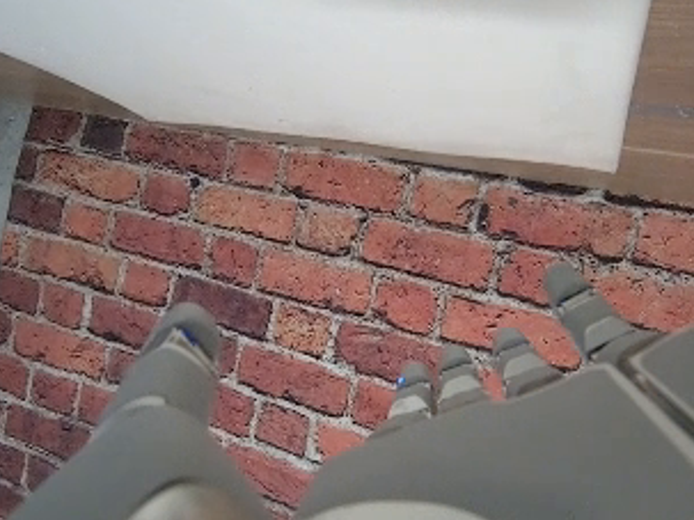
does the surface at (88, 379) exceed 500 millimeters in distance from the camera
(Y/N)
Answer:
Y
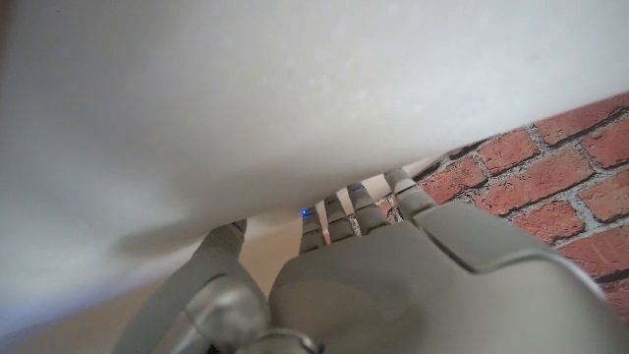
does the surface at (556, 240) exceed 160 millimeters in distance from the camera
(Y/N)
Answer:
Y
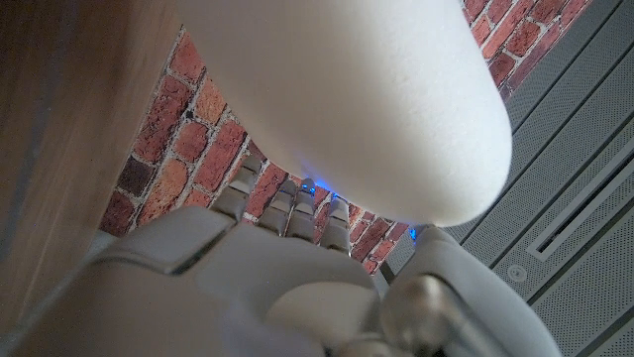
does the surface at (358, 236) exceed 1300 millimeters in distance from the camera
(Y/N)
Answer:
N
